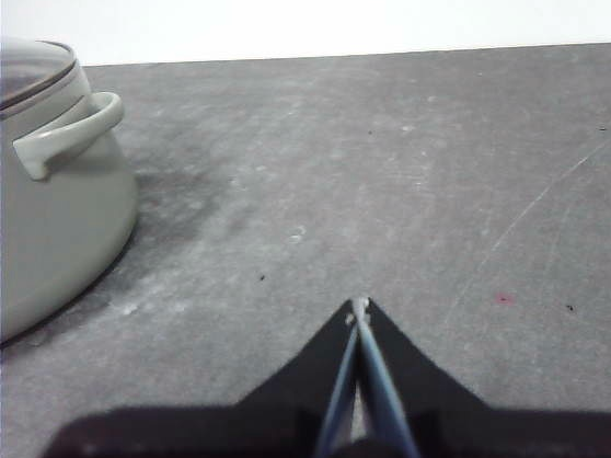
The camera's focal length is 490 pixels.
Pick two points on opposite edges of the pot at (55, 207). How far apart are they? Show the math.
Real span ~ 17.9 cm
Edge pixels: (68, 47), (68, 302)
Span in pixels = 302 - 47 = 255 px
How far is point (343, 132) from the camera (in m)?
0.531
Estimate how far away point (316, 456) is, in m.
0.074
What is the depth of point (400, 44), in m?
0.756
